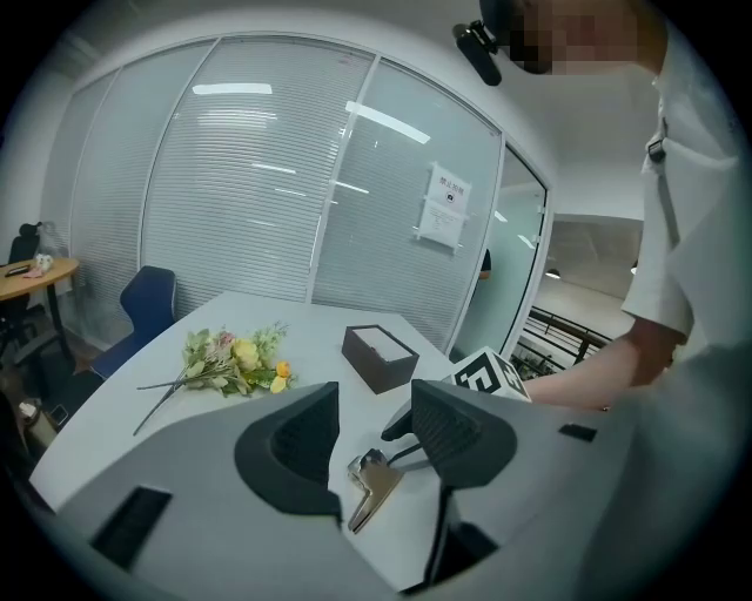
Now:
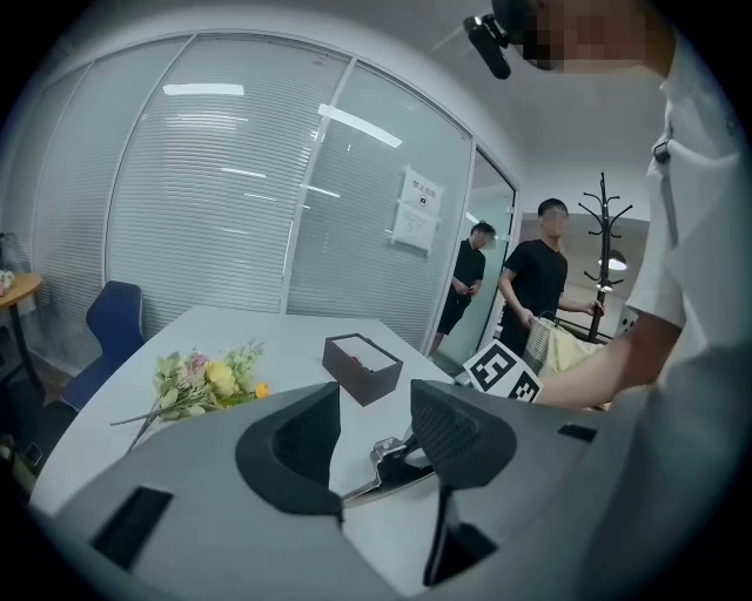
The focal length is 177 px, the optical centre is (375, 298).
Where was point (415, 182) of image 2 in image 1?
[442, 179]
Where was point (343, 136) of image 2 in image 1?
[370, 133]
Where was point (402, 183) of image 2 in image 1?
[429, 180]
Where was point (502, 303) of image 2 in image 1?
[529, 305]
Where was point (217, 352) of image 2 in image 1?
[245, 331]
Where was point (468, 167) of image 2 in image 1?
[497, 164]
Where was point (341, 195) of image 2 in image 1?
[368, 191]
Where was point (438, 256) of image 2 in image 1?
[465, 254]
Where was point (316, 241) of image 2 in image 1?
[343, 235]
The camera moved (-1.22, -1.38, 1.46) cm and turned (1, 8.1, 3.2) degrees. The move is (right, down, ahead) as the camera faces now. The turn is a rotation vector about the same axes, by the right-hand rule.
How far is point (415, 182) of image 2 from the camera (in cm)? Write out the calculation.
In image 1: (442, 179)
Lens distortion: too large to triangulate
Depth by eye ~ 98.2 cm
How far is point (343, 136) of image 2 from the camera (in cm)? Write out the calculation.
In image 1: (370, 133)
Lens distortion: too large to triangulate
Depth by eye ~ 74.4 cm
